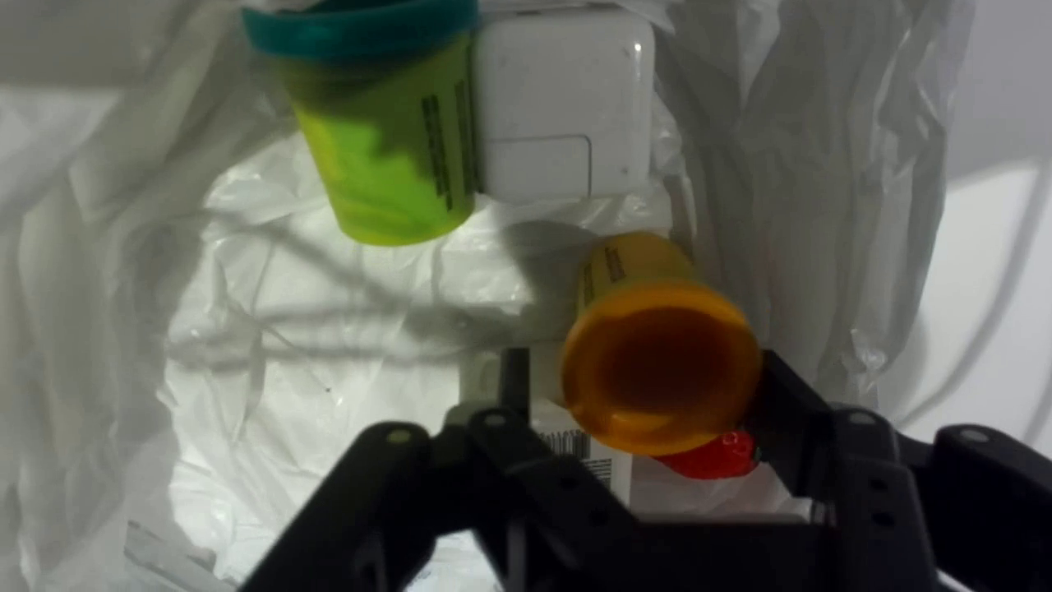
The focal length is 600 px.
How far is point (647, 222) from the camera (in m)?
0.187
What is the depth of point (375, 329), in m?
0.197
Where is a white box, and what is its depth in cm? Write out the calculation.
Position in the image: (562, 99)
Edges: (475, 107), (651, 103)
Apparent span = √((651 − 475)² + (107 − 103)²) = 176 px
Physical span ≈ 4.3 cm
Distance = focal length × physical span / apparent span = 600 × 4.3 / 176 = 14.7 cm
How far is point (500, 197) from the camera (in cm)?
15.5
